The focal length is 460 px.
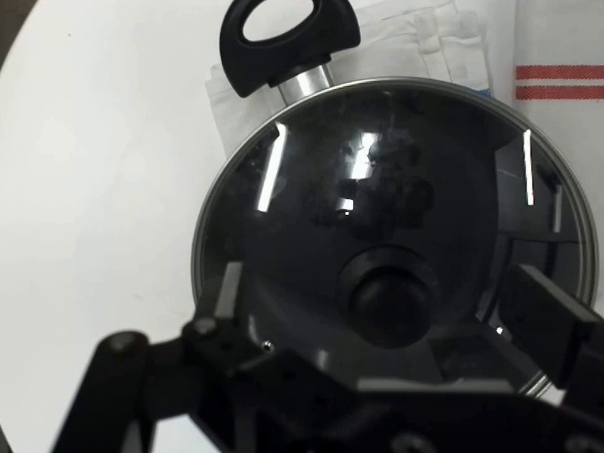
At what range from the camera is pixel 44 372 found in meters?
0.48

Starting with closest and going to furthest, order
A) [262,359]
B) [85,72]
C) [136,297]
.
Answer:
[262,359] → [85,72] → [136,297]

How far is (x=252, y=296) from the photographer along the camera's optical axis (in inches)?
12.15

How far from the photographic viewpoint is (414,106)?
27.3 cm

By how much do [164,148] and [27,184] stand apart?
0.470ft

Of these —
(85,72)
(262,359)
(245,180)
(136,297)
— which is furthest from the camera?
(136,297)

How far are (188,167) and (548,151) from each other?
28.4 cm

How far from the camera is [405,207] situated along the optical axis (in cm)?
28.2

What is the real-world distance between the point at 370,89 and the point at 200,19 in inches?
7.50

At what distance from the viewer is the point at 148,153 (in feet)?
1.36

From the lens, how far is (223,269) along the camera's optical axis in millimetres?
311

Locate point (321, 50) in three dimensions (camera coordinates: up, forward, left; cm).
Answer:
(10.5, 27.6, -1.2)

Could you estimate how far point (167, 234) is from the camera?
432mm

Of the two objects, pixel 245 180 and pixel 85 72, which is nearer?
pixel 245 180

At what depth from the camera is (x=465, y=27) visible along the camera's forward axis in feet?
1.19

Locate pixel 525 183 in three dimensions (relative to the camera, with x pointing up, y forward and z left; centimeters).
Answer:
(2.5, 27.6, -13.1)

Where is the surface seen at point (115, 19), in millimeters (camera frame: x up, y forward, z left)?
(177, 391, 160)

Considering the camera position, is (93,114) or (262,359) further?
(93,114)

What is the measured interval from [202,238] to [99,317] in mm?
218

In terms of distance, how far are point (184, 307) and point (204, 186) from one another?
12.3 cm

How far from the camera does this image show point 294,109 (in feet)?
0.93

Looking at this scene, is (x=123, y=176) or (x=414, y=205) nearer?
(x=414, y=205)

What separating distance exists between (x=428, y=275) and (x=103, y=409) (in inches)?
8.02
